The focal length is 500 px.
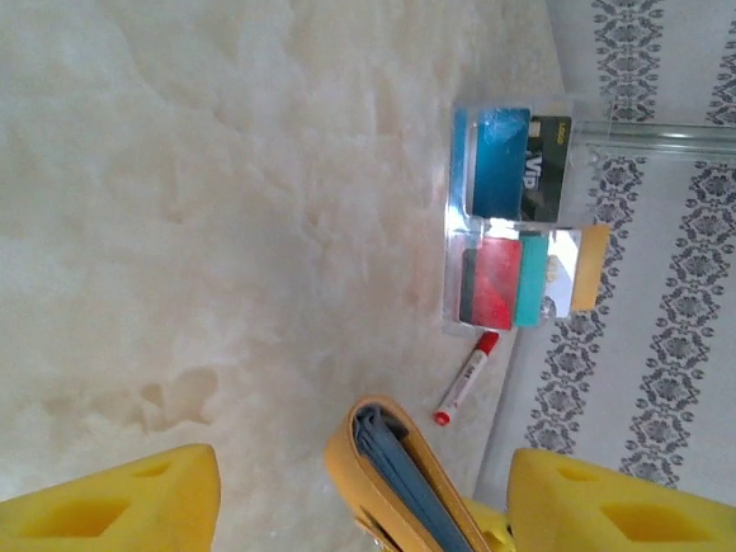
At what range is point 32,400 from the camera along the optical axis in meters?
0.154

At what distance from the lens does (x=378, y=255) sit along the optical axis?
328mm

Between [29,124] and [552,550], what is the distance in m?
0.163

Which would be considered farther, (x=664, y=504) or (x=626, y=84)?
(x=626, y=84)

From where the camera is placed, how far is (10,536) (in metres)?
0.059

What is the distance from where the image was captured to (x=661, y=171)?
758 millimetres

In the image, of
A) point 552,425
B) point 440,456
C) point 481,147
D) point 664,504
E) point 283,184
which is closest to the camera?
point 664,504

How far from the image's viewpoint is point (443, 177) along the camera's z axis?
392mm

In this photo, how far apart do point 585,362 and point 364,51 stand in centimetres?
62.6

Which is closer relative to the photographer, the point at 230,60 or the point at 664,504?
the point at 664,504

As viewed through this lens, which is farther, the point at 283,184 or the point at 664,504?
the point at 283,184

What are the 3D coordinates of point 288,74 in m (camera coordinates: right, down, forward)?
(-0.036, -0.090, 0.225)

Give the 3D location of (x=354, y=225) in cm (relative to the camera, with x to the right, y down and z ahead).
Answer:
(-0.8, -3.0, 29.6)

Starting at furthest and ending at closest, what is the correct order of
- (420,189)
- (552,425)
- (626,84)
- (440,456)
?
(552,425)
(626,84)
(440,456)
(420,189)

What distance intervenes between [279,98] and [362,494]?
0.547 feet

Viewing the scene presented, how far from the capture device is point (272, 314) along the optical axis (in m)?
0.248

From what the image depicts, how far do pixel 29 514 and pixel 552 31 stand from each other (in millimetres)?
674

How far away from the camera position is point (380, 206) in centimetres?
31.7

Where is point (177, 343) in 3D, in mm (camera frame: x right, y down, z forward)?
(-77, 27, 200)

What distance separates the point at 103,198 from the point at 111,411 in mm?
78

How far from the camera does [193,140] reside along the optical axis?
0.617 feet

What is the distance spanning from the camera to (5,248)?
0.140m

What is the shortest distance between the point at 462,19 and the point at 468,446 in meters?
0.481
